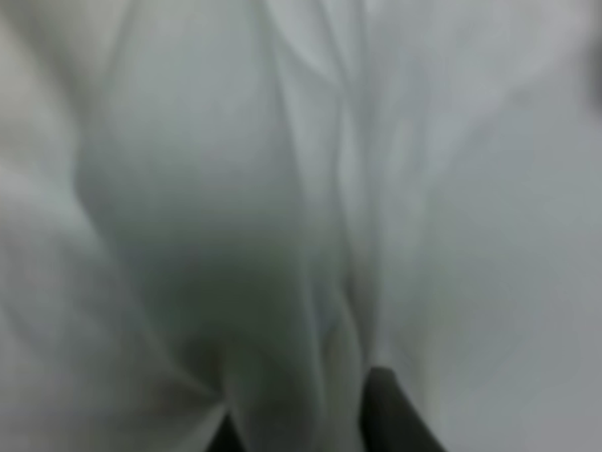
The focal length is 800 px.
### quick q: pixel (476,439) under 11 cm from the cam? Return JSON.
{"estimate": false}

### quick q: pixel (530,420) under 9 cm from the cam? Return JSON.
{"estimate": false}

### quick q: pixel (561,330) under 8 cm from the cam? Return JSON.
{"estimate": false}

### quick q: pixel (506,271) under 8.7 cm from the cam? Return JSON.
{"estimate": false}

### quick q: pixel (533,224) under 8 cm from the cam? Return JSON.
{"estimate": false}

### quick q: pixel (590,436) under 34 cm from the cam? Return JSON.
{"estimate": true}

